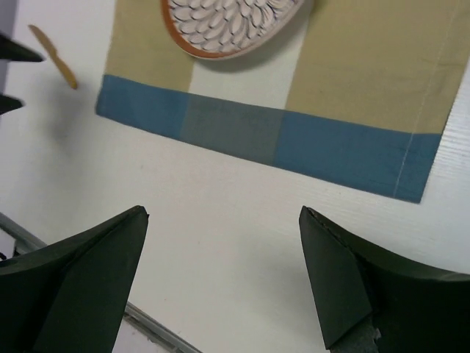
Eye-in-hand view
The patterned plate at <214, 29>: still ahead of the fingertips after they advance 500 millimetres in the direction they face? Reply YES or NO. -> NO
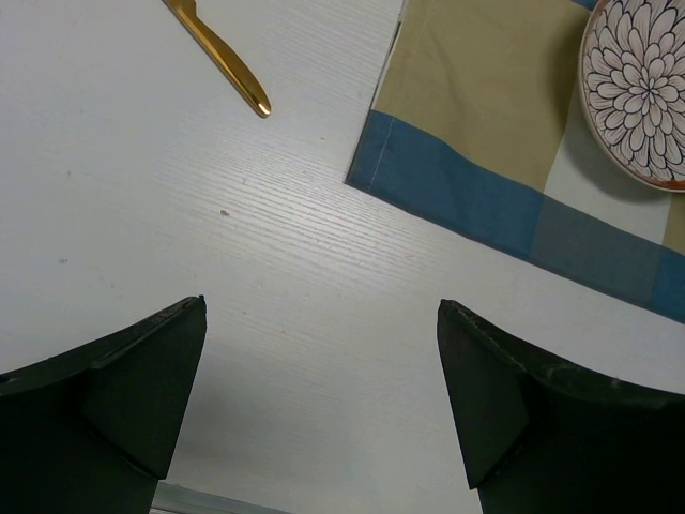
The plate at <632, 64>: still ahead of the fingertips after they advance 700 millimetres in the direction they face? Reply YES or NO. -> NO
